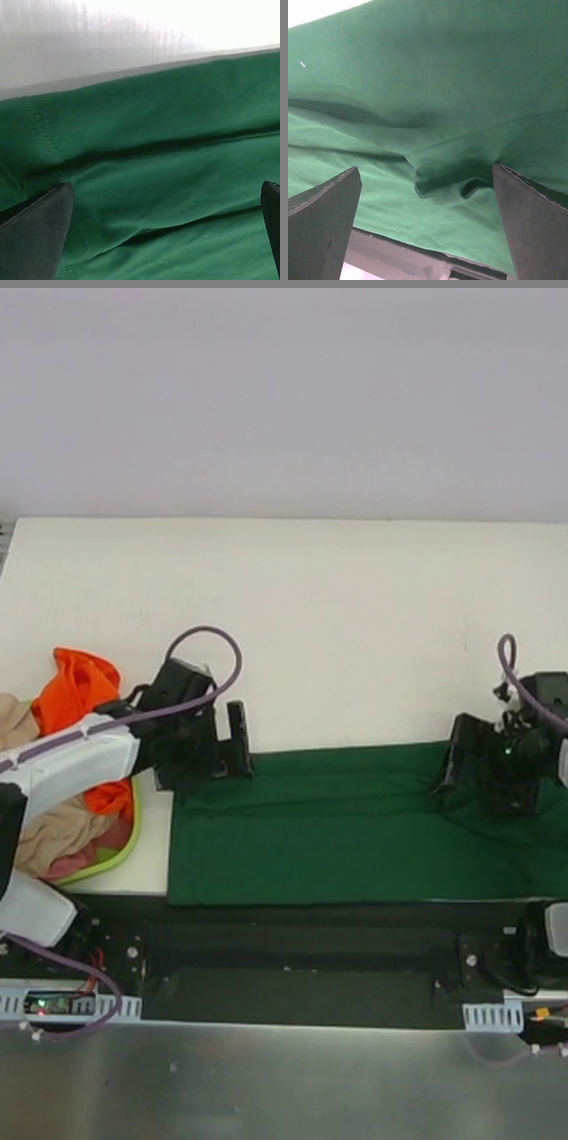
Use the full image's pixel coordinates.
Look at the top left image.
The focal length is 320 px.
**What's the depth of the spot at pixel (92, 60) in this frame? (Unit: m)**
It's about 0.129 m away.

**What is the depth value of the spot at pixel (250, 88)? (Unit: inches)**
That's 5.9 in.

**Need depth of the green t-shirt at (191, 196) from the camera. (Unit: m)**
The green t-shirt at (191, 196) sits about 0.171 m away.

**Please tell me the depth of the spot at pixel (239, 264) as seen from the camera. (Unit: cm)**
Estimated at 22.3 cm.

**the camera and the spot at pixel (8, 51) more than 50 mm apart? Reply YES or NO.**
YES

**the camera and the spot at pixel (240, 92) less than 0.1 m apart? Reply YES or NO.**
NO

